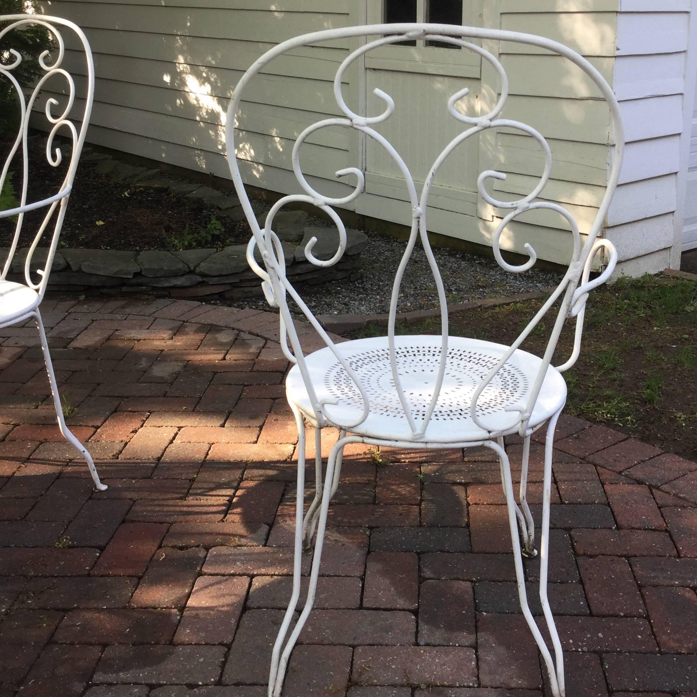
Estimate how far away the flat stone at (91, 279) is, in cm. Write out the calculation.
Endpoints: (49, 277), (125, 278)
Actual span ≈ 35.0 cm
Span in the image = sqrt((125 - 49)^2 + (278 - 277)^2) = 76 px
Focal length ≈ 940 px
Distance = focal length * actual span / span in the image = 940 * 35.0 / 76 = 432.9 cm
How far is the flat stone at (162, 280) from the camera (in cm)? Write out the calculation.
Endpoints: (130, 283), (202, 279)
Actual span ≈ 33.2 cm
Span in the image = sqrt((202 - 130)^2 + (283 - 279)^2) = 72 px
Distance = focal length * actual span / span in the image = 940 * 33.2 / 72 = 433.4 cm
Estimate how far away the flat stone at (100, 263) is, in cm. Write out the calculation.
Endpoints: (67, 261), (138, 265)
Actual span ≈ 32.7 cm
Span in the image = sqrt((138 - 67)^2 + (265 - 261)^2) = 71 px
Distance = focal length * actual span / span in the image = 940 * 32.7 / 71 = 432.9 cm
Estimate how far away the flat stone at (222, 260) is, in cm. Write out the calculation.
Endpoints: (195, 268), (247, 262)
Actual span ≈ 24.4 cm
Span in the image = sqrt((247 - 195)^2 + (268 - 262)^2) = 52 px
Distance = focal length * actual span / span in the image = 940 * 24.4 / 52 = 441.1 cm
